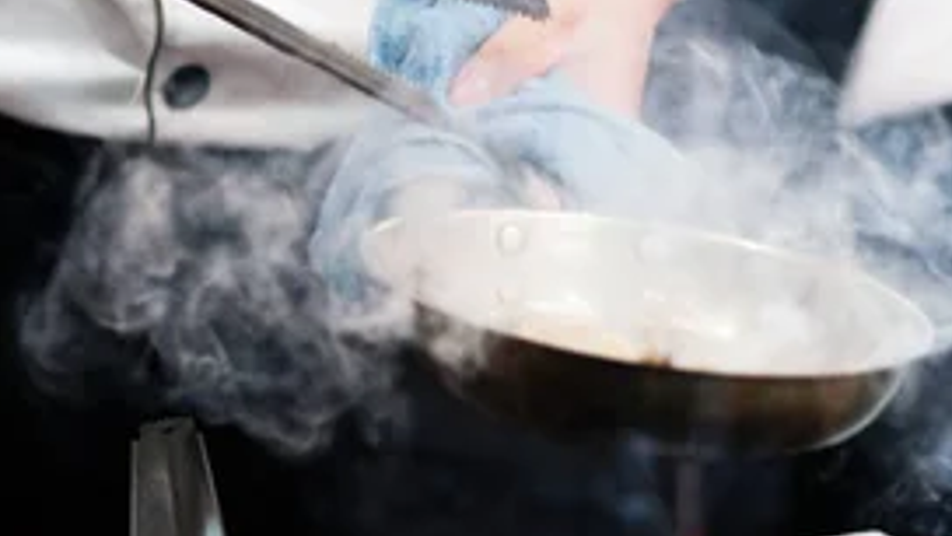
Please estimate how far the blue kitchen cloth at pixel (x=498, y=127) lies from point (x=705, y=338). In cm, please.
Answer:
Somewhere around 13.2 cm.
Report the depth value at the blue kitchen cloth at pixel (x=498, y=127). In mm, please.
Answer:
I'd say 2005 mm.
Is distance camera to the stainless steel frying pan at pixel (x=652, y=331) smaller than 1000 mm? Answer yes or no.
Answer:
no
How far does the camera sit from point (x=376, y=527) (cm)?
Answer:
228.6 cm from the camera.
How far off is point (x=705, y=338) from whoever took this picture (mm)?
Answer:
Point (x=705, y=338) sits about 1993 mm away.
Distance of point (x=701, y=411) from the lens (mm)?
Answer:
Its depth is about 1849 mm.
